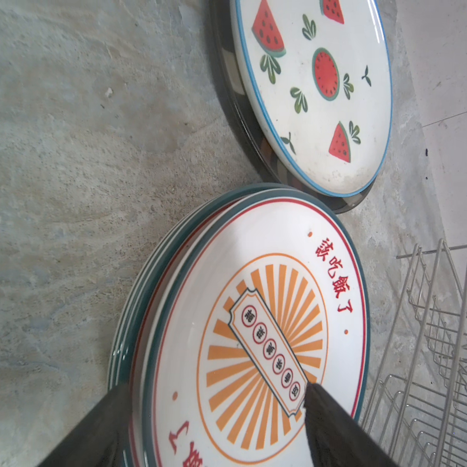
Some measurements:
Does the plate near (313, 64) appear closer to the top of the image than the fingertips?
Yes.
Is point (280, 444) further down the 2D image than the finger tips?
Yes.
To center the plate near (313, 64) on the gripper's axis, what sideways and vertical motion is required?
0.083 metres to the right, then 0.119 metres up.
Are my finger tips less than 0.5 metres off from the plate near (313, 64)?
Yes.
